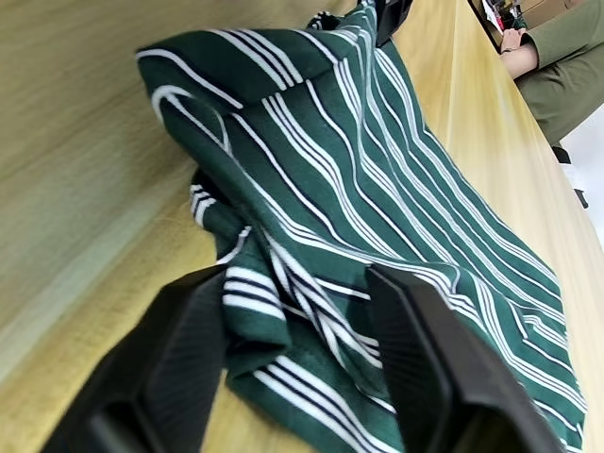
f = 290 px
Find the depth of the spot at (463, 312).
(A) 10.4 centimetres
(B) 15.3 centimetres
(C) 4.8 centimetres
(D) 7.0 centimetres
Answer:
(B)
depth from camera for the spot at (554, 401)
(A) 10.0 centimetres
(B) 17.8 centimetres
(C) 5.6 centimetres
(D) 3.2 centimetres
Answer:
(B)
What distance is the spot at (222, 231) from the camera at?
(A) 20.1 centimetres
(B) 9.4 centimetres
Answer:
(B)
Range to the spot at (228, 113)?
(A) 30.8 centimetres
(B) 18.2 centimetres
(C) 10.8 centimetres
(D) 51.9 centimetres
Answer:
(C)
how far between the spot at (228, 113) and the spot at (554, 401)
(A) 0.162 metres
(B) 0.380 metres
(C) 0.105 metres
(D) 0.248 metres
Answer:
(D)
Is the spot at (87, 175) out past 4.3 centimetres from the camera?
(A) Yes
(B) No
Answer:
(A)
